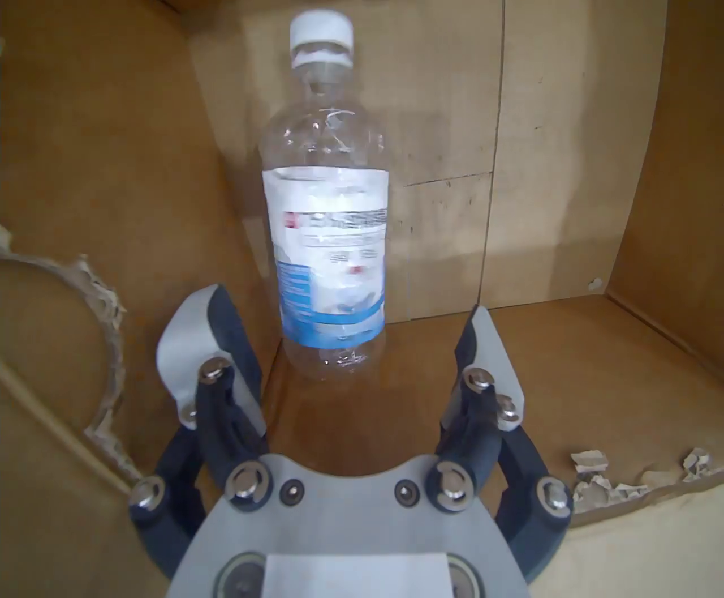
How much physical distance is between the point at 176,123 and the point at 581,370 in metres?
0.27

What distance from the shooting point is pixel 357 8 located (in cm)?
13.6

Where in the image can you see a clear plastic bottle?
(324, 226)

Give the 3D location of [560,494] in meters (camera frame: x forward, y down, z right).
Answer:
(0.060, 0.046, 0.050)

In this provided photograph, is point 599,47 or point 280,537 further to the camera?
point 599,47

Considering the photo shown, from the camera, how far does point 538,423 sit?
0.14 metres

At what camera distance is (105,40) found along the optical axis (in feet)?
0.28

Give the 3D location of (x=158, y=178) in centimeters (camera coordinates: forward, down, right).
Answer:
(11.2, -5.3, -8.4)

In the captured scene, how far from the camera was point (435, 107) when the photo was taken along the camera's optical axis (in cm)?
16.2

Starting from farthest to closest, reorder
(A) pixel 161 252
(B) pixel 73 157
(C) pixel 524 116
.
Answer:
(C) pixel 524 116 → (A) pixel 161 252 → (B) pixel 73 157

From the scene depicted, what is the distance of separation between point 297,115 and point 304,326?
0.11 meters

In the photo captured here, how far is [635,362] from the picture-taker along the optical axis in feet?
0.53

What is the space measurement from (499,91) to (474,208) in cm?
7.1

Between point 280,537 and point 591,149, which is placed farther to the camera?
point 591,149

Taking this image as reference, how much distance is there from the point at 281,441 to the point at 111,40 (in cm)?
19.2

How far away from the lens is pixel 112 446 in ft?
0.25

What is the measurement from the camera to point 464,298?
0.23 metres

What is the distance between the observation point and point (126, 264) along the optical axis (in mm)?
92
